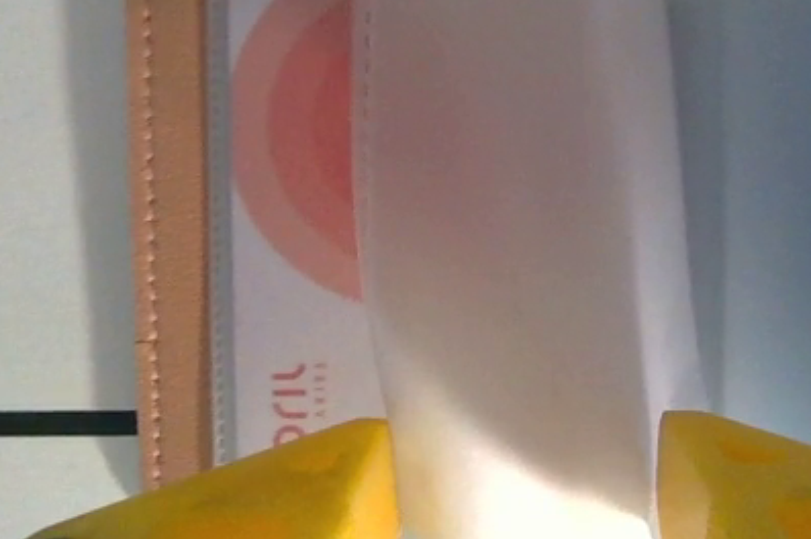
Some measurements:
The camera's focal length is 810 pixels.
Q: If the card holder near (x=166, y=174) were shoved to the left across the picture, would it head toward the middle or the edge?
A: The edge.
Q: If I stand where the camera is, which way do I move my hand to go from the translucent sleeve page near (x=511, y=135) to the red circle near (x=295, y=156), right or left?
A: Left.
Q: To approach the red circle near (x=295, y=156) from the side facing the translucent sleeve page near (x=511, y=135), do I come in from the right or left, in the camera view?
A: Right.
